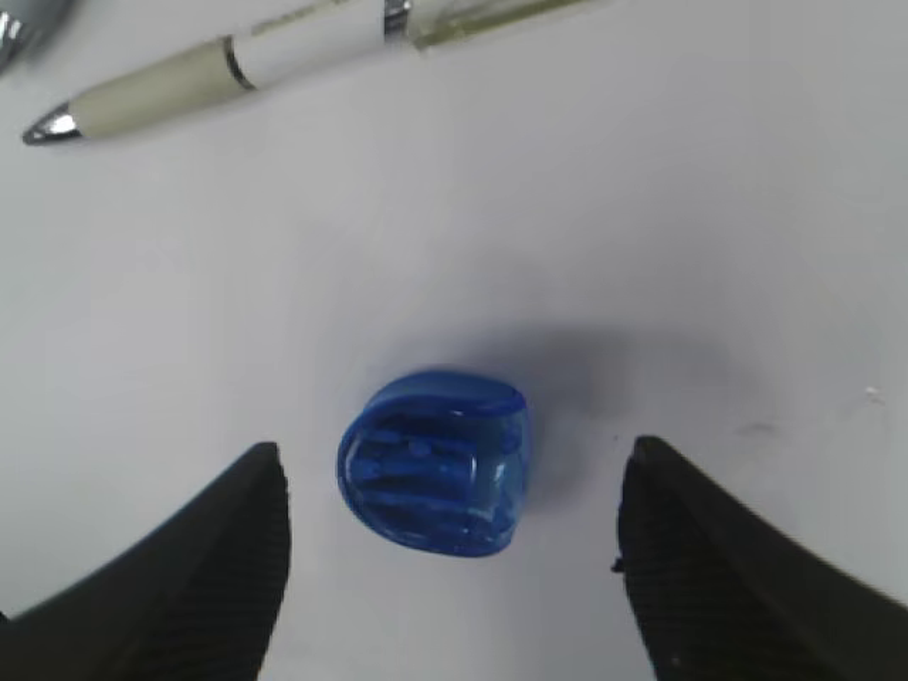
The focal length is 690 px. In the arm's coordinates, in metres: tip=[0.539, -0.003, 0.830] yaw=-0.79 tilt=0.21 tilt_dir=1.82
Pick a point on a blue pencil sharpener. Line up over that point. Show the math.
Blue pencil sharpener: pixel (437, 466)
Where the gripper would land: (469, 399)
Offset right in the image ≈ -0.006 m
Offset up in the image ≈ -0.015 m
Image right, in the arm's axes = (cos(yaw), sin(yaw)) = (cos(-0.79), sin(-0.79)) = (0.704, -0.710)
Image up, in the arm's axes = (-sin(yaw), cos(yaw)) = (0.710, 0.704)
Move = offset right × image right + offset up × image up = -0.006 × (0.704, -0.710) + (-0.015) × (0.710, 0.704) = (-0.015, -0.006) m
Target = tip + move = (0.539, -0.003) + (-0.015, -0.006) = (0.524, -0.009) m
Length of the move = √((-0.015)² + (-0.006)²) = 0.016 m
Lined up already (within 0.02 m)? 0.016 < 0.02, so yes
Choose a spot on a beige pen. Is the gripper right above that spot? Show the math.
Beige pen: pixel (241, 64)
Where the gripper would land: (469, 399)
Offset right in the image ≈ -0.051 m
Offset up in the image ≈ 0.066 m
Image right, in the arm's axes = (cos(yaw), sin(yaw)) = (cos(-0.79), sin(-0.79)) = (0.704, -0.710)
Image up, in the arm's axes = (-sin(yaw), cos(yaw)) = (0.710, 0.704)
Move = offset right × image right + offset up × image up = -0.051 × (0.704, -0.710) + 0.066 × (0.710, 0.704) = (0.011, 0.083) m
Target = tip + move = (0.539, -0.003) + (0.011, 0.083) = (0.550, 0.080) m
Length of the move = √(0.011² + 0.083²) = 0.084 m
Lined up (within 0.02 m)? 0.084 ≥ 0.02, so no
